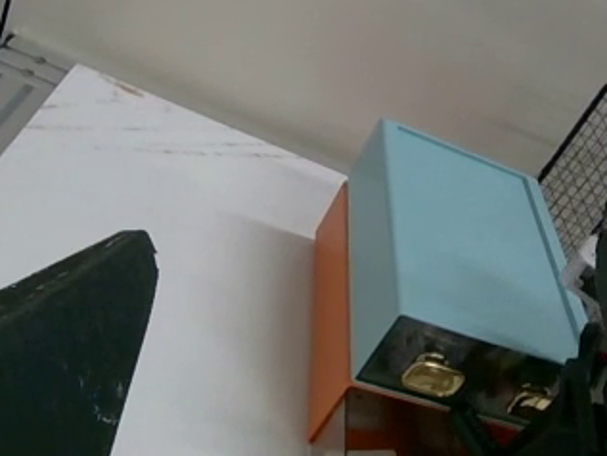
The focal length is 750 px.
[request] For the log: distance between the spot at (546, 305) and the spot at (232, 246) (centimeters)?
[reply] 27.8 centimeters
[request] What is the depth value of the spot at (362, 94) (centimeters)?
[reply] 78.9 centimeters
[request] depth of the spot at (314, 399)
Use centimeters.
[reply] 56.5 centimeters
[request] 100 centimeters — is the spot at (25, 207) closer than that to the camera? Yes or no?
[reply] Yes
